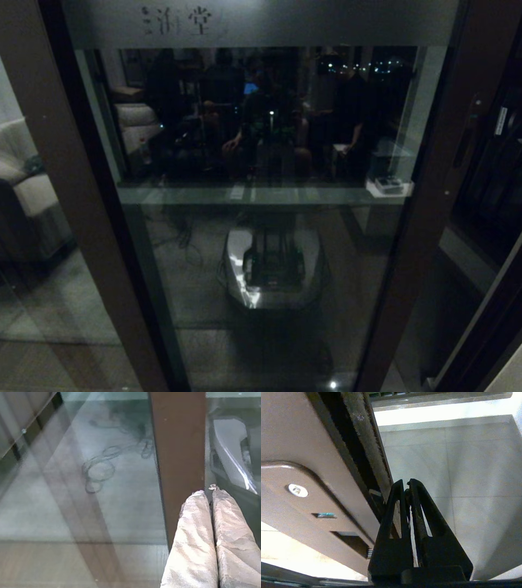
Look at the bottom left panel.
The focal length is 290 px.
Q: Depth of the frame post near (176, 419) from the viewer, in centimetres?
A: 43.2 cm or so.
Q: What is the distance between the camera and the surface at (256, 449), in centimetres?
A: It's roughly 50.7 cm from the lens.
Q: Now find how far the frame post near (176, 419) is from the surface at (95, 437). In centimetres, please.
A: Roughly 16.1 cm.
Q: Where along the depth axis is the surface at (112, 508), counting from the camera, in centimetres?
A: The camera is 65.8 cm from the surface at (112, 508).
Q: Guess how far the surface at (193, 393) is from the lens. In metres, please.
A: Roughly 0.399 m from the viewpoint.
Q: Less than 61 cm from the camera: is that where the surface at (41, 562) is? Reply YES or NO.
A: NO.
